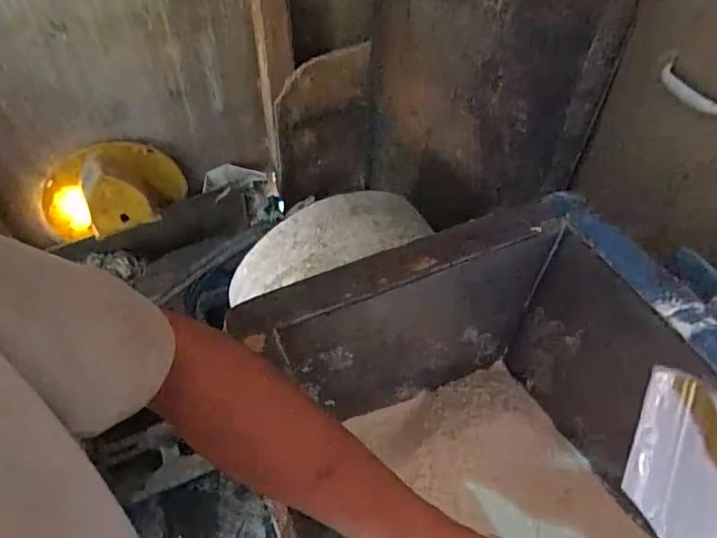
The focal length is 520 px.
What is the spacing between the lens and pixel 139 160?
112.3cm

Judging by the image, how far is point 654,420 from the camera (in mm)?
198

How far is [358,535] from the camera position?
31.7 centimetres

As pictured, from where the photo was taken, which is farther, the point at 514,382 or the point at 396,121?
the point at 396,121

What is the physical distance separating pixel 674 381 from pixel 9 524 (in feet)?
0.816

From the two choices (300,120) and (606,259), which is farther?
(300,120)

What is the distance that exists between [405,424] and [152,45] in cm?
82.8

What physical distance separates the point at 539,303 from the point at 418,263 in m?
0.203

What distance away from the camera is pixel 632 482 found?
20.5 cm

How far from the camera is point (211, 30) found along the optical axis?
1.034 meters

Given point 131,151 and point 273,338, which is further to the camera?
point 131,151

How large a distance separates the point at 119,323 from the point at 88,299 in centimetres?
2.3

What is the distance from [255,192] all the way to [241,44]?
1.272 feet

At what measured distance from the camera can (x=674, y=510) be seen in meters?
0.194

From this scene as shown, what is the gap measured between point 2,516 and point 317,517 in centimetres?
18.2

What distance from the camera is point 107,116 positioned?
1011mm

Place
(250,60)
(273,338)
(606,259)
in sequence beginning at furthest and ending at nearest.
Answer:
(250,60) → (606,259) → (273,338)

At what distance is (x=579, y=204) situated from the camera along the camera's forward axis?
1.752ft

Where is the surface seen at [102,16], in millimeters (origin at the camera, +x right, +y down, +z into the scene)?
(-450, -445, 885)

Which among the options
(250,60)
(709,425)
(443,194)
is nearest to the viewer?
(709,425)

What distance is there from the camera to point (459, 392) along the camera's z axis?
0.709m

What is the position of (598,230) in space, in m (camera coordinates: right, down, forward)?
(0.238, -0.039, 0.525)

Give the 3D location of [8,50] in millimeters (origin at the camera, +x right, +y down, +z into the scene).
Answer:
(-593, -369, 850)
